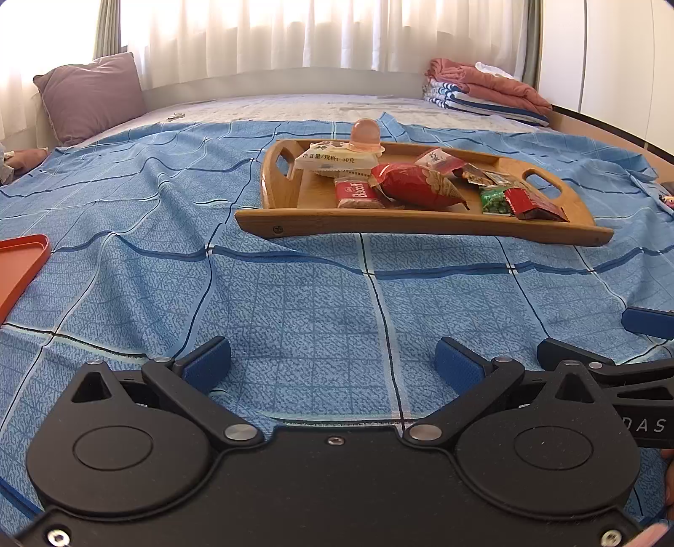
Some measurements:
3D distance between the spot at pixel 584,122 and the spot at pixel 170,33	203.0 cm
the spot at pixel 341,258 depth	21.2 cm
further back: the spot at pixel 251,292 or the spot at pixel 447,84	The spot at pixel 447,84
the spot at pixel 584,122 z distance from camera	93.9 cm
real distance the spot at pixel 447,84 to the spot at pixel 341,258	138.4 cm
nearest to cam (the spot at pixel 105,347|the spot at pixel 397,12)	The spot at pixel 105,347
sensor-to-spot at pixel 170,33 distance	112.6 cm
